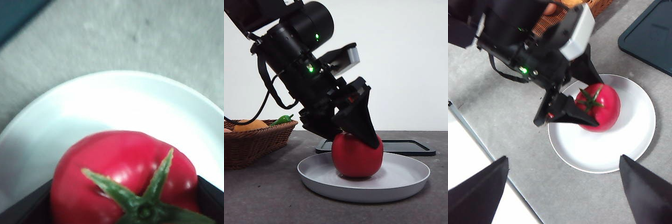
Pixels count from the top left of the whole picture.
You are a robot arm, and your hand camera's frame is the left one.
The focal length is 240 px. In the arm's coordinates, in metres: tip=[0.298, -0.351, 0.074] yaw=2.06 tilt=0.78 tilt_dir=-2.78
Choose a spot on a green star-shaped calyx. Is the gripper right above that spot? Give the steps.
Green star-shaped calyx: at (145, 207)
Spot straight below the gripper: (129, 183)
Gap right in the picture ≈ 0.003 m
Gap up in the picture ≈ -0.014 m
Picture right, in the arm's axes = (cos(yaw), sin(yaw)) = (cos(2.06), sin(2.06)) = (-0.470, 0.883)
Picture up, in the arm's axes = (-sin(yaw), cos(yaw)) = (-0.883, -0.470)
Move = gap right · picture right + gap up · picture up = 0.003 · (-0.470, 0.883) + (-0.014) · (-0.883, -0.470) = (0.011, 0.009) m
Goal = tip + move = (0.298, -0.351) + (0.011, 0.009) = (0.309, -0.342) m
Distance to move = √(0.011² + 0.009²) = 0.014 m
Lined up (within 0.02 m)? 0.014 < 0.02, so yes
